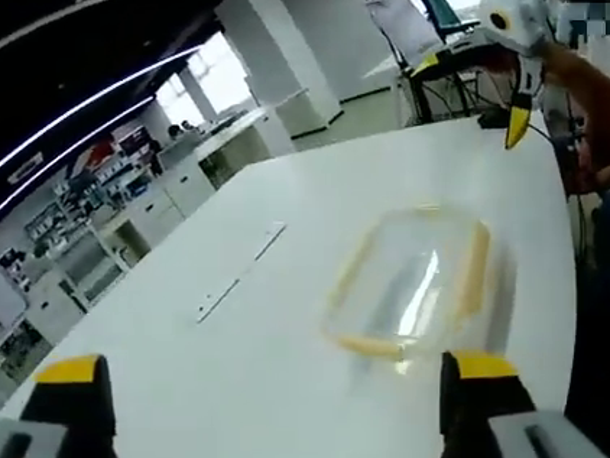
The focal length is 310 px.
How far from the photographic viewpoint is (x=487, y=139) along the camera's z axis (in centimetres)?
57.2

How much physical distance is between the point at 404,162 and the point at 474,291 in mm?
488

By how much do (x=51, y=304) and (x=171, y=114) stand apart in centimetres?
492.2

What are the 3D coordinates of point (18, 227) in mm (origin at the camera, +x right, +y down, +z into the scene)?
(-5924, 41, 4231)

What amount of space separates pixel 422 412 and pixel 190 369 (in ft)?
1.179

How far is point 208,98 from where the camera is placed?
549.8cm

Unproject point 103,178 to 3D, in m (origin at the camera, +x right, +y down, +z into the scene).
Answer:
(-3.989, -0.992, 5.046)

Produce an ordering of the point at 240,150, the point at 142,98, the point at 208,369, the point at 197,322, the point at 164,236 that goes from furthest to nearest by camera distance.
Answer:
the point at 142,98
the point at 240,150
the point at 164,236
the point at 197,322
the point at 208,369

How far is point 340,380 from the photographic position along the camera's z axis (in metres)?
0.316

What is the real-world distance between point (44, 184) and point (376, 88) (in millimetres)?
6853

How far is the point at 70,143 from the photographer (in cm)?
486.7

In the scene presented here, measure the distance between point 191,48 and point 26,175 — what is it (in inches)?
172.21

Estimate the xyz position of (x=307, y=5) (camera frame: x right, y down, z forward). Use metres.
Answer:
(0.137, -3.699, 4.069)

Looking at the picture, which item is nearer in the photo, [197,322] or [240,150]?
[197,322]

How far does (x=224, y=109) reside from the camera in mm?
5523

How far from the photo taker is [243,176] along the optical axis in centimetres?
124.7

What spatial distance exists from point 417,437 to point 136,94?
22.394 ft

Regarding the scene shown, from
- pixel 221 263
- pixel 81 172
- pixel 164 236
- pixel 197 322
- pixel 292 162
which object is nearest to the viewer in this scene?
pixel 197 322

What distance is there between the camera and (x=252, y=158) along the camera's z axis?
333.4 cm

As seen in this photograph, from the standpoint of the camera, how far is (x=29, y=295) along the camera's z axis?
161.6cm

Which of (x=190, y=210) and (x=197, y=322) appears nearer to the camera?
(x=197, y=322)

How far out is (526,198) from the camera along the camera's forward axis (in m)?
0.384

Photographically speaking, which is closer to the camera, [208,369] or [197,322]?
[208,369]
